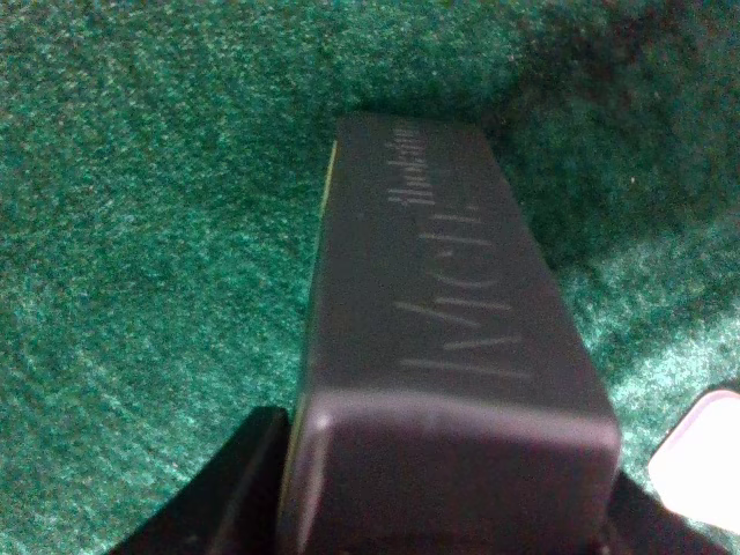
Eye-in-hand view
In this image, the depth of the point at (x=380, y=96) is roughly 16 cm.
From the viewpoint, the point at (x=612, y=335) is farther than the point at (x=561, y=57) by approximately 3 cm.
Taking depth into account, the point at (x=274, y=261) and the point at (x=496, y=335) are 10 cm apart.
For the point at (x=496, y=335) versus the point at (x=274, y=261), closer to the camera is the point at (x=496, y=335).
